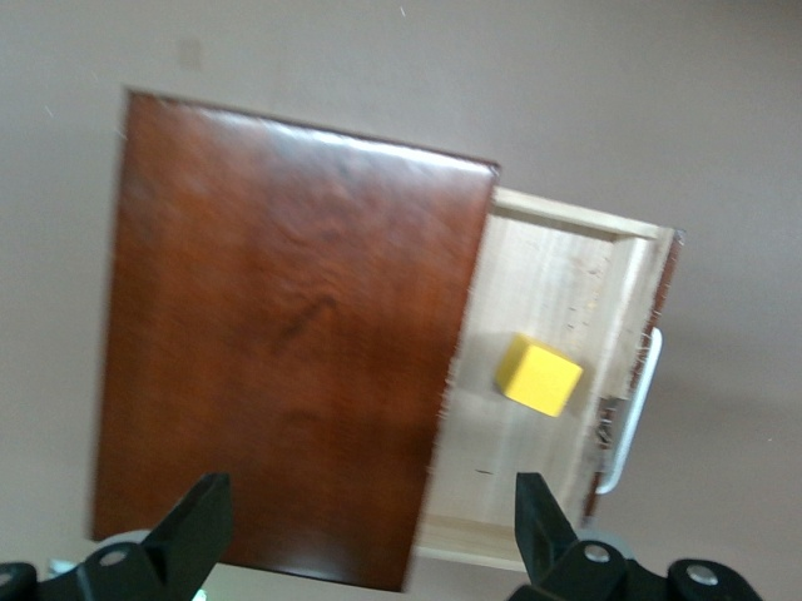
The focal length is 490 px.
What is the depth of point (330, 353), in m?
0.353
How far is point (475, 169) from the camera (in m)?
0.330
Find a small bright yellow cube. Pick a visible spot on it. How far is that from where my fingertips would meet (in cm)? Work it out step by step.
Where the fingertips would meet: pixel (374, 489), depth: about 16.4 cm
Small bright yellow cube: pixel (535, 374), depth: about 40.1 cm
Forward = object depth - fingertip depth = 40.1 - 16.4 = 23.7 cm
Right of the fingertips: about 11.8 cm
Down from the fingertips: about -0.5 cm
Distance = sqrt(forward^2 + right^2 + down^2) = sqrt(23.7^2 + 11.8^2 + (-0.5)^2) = 26.5 cm
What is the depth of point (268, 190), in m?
0.332
